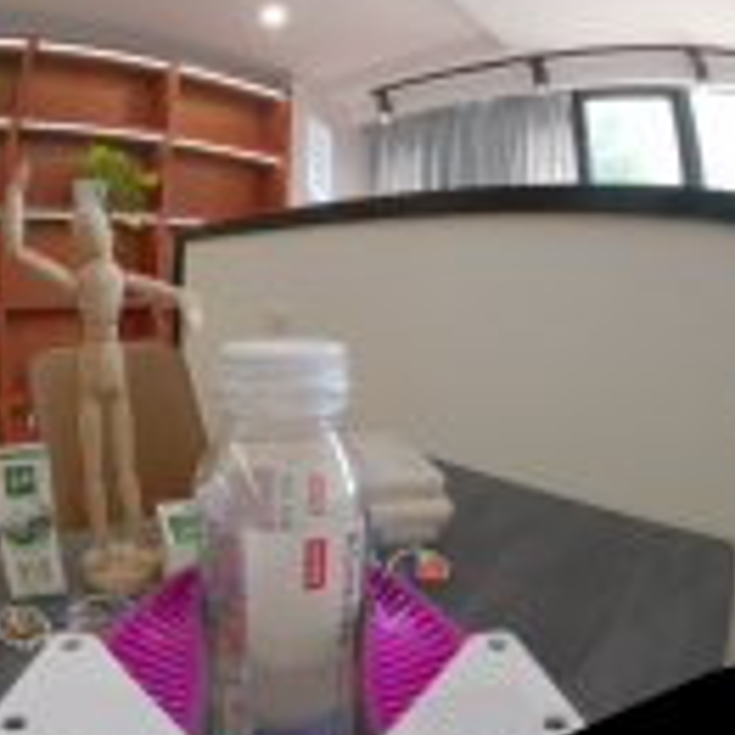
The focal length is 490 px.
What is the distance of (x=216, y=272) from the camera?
119.7cm

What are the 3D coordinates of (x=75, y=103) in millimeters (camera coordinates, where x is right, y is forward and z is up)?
(-1393, 1867, 1348)

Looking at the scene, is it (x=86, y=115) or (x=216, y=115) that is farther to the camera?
(x=216, y=115)

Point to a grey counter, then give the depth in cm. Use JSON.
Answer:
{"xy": [575, 586], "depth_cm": 42.2}

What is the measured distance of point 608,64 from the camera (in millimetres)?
1855

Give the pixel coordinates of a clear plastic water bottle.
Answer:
(283, 563)

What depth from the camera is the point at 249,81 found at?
7.940ft

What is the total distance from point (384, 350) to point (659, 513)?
53.6 cm

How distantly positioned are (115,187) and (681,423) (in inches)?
90.37

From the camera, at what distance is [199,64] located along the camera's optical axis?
7.117 feet

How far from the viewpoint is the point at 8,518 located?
29.3 centimetres

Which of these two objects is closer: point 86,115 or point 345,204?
point 345,204

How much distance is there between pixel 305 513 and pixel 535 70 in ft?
8.951

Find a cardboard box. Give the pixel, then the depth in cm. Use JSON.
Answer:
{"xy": [25, 518], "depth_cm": 30.2}

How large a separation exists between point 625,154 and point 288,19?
187.7 centimetres

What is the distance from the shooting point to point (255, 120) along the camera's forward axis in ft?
8.841

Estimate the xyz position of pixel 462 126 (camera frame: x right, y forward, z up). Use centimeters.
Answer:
(62.6, 266.1, 142.9)

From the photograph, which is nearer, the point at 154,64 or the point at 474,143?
the point at 154,64

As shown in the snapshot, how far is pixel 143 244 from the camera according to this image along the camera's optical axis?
7.426 ft

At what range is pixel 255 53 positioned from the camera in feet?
7.634
